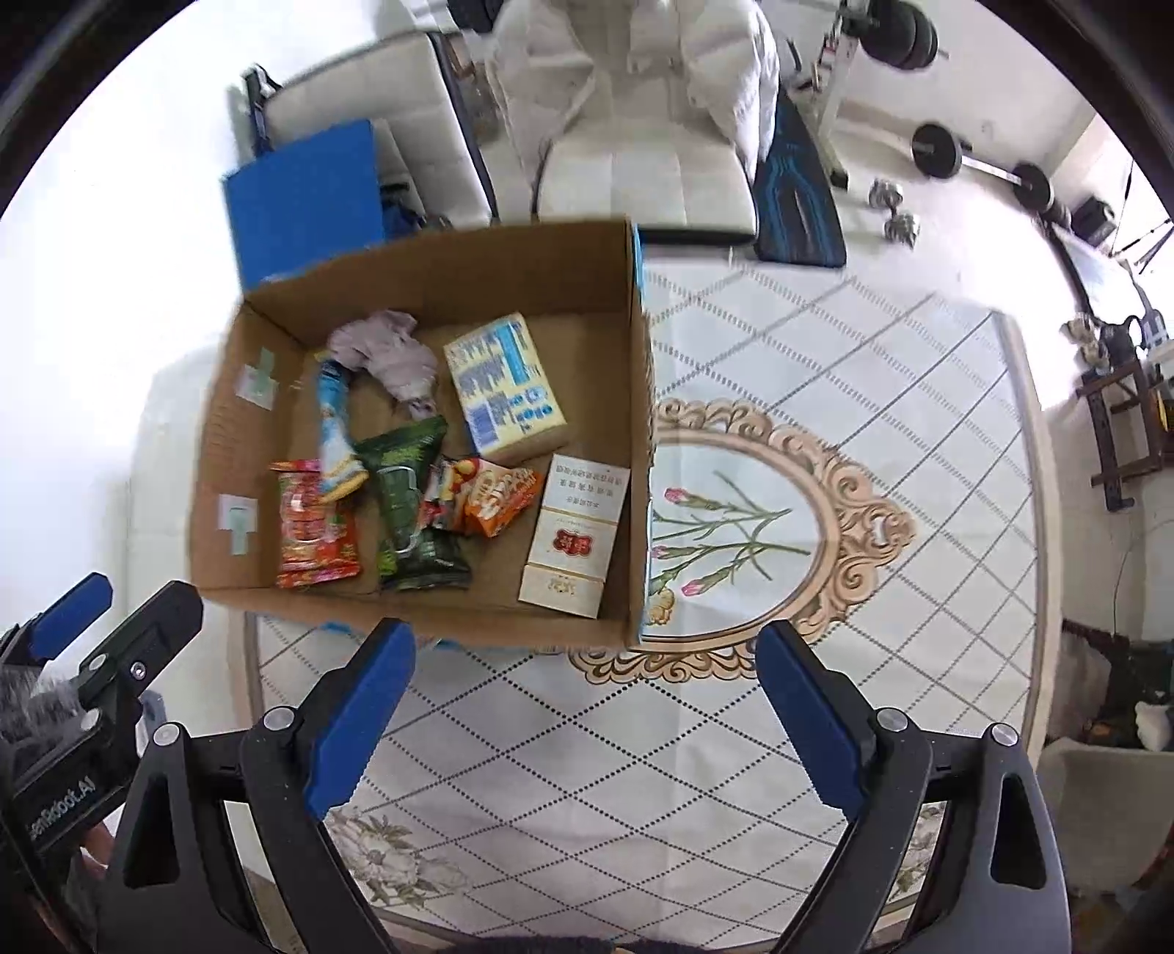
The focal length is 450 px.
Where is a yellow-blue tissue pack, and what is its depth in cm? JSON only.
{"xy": [502, 388], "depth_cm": 28.9}
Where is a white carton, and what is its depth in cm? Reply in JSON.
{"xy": [577, 535], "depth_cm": 30.2}
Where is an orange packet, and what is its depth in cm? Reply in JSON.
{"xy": [486, 494], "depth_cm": 27.6}
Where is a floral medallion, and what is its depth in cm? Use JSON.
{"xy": [734, 529], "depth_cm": 31.4}
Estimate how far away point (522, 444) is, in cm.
29.3
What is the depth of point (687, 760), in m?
0.29
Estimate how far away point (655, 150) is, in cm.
72.6
